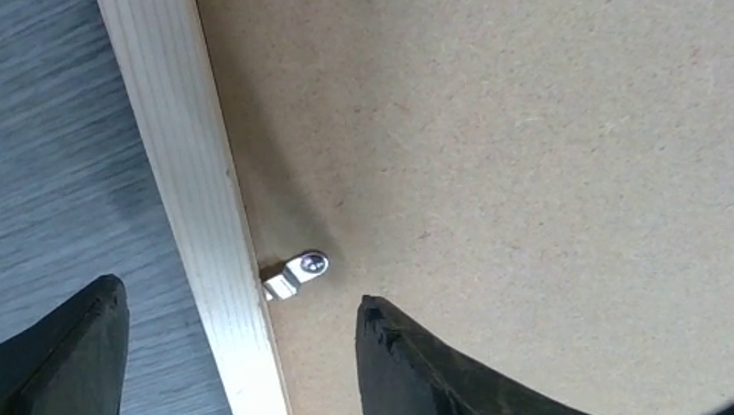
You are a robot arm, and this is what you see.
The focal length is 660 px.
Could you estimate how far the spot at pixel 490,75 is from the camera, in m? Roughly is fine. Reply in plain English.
The z-distance from the camera to the spot at pixel 490,75 is 0.14 m.

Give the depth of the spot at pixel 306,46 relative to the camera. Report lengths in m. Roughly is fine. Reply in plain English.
The z-distance from the camera to the spot at pixel 306,46 is 0.13 m.

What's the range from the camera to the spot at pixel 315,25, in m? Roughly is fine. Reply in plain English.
The spot at pixel 315,25 sits 0.13 m from the camera.

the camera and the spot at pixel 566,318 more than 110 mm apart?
Yes

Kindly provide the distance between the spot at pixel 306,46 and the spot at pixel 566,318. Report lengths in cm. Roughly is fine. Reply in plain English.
Straight-line distance, the spot at pixel 306,46 to the spot at pixel 566,318: 11 cm.

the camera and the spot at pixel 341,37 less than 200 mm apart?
Yes

